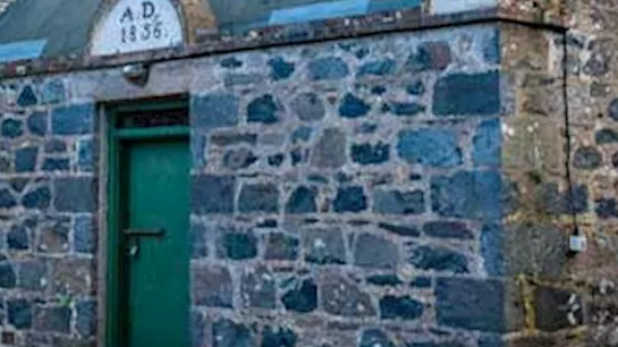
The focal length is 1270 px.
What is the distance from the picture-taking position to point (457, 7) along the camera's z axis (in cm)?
729

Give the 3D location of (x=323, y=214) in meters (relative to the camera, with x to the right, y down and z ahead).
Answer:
(0.09, 0.26, 7.97)

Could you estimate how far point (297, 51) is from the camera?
26.7ft

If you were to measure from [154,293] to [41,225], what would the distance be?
3.95ft

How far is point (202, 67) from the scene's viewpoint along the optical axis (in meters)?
8.74

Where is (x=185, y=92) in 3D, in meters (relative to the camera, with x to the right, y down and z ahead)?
(-0.87, -0.57, 8.91)

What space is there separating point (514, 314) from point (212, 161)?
8.34ft

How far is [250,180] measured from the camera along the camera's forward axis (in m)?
8.41

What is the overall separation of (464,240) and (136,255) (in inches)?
125

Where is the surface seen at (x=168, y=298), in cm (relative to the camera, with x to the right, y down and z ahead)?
(-103, 91, 928)

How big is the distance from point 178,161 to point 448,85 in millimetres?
2585

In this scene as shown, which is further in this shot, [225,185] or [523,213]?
[225,185]

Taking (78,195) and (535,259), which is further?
(78,195)

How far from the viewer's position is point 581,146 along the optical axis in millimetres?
7555

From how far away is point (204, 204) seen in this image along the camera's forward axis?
8.71 m

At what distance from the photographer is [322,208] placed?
7.98m

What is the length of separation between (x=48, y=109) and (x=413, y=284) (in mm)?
3789

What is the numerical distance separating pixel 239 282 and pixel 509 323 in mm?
2112

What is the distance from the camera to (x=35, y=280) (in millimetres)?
9997

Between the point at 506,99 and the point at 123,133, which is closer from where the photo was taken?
the point at 506,99

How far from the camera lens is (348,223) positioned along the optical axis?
25.7 feet
